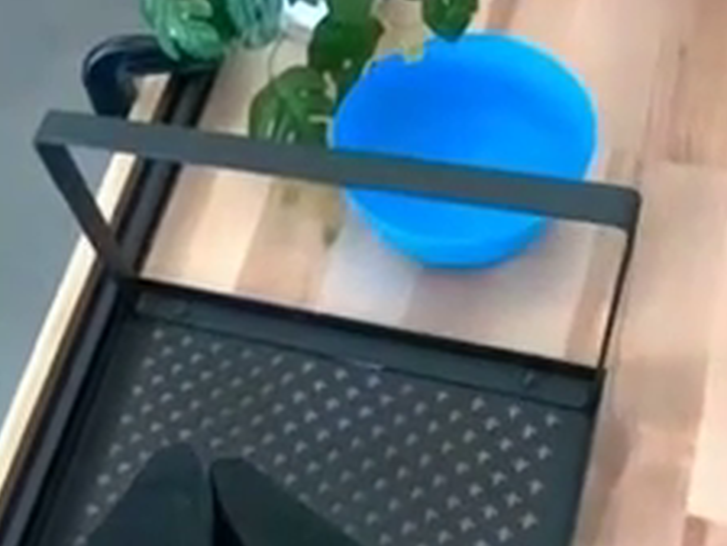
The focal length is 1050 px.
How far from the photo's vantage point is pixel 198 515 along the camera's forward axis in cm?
8.7

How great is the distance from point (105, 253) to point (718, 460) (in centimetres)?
28.4

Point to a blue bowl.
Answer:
(463, 147)

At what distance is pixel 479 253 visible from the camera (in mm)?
507

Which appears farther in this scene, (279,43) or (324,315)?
(279,43)

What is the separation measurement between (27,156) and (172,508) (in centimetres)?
168.6

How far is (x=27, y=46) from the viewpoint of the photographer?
5.898ft

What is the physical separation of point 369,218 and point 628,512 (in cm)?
17.1

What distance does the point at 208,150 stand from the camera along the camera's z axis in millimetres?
392

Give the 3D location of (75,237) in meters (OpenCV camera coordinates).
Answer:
(-0.445, -0.056, 1.583)

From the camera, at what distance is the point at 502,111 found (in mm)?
559

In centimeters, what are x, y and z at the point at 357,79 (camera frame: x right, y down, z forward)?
(-0.6, -9.6, 53.9)

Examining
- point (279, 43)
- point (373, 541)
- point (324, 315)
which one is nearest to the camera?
point (373, 541)

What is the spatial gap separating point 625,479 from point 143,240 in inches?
10.14

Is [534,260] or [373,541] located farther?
[534,260]

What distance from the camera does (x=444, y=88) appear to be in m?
0.56

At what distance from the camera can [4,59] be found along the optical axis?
178.6 cm

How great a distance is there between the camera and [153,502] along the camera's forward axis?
89 mm
